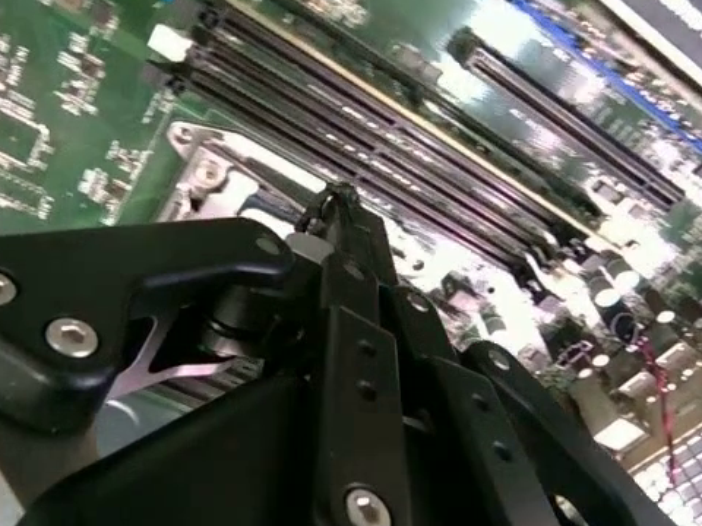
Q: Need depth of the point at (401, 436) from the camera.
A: 0.080 meters
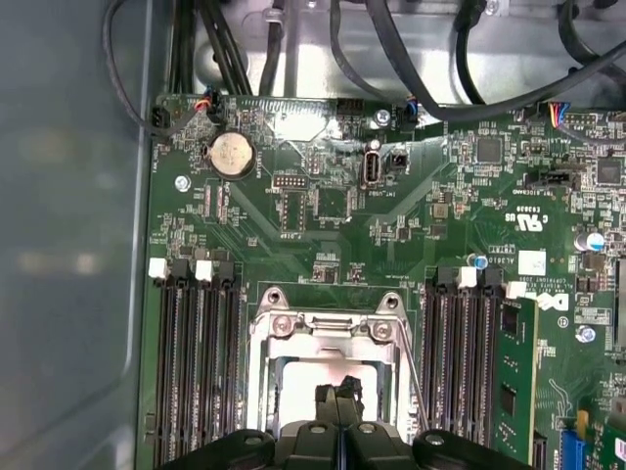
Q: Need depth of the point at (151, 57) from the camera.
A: 0.188 meters
